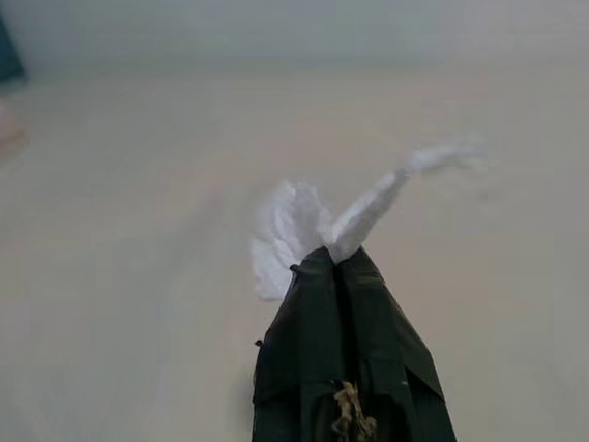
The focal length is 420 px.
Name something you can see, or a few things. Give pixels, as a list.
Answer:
- crumpled white tissue (299,222)

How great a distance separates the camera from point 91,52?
88.0 centimetres

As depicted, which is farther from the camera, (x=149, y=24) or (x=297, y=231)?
(x=149, y=24)

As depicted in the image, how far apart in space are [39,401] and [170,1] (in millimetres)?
797

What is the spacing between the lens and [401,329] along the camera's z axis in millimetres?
72

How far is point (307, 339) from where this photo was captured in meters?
0.07

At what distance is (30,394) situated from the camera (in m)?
0.24

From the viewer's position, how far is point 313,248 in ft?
0.33

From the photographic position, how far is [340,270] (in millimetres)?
87

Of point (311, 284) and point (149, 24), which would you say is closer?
point (311, 284)

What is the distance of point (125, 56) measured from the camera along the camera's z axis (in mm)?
875

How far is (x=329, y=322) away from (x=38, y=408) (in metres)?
0.23

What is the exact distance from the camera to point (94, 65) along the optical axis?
89.7 cm

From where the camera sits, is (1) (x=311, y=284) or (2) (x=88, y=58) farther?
(2) (x=88, y=58)

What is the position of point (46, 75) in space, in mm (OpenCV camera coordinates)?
(-566, -332, 934)

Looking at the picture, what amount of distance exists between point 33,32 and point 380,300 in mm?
1074

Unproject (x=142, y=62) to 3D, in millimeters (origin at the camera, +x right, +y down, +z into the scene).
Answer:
(-324, -338, 877)

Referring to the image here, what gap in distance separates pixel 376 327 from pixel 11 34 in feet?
3.64
